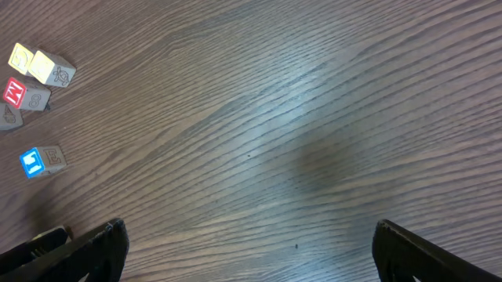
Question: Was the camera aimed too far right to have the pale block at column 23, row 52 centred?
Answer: yes

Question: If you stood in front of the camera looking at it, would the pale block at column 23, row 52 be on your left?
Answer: no

